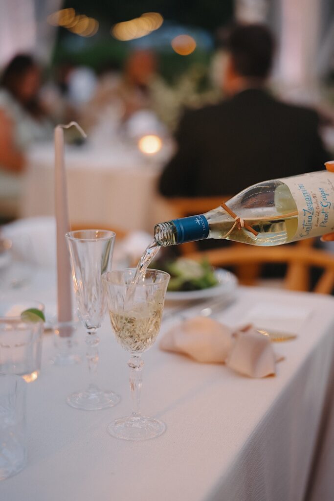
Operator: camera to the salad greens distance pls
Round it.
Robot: about 145cm
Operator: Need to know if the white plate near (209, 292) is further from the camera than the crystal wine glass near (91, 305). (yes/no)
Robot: yes
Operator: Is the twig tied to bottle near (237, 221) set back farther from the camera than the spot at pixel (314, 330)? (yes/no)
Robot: no
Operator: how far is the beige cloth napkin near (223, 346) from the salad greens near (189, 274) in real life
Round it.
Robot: about 31cm
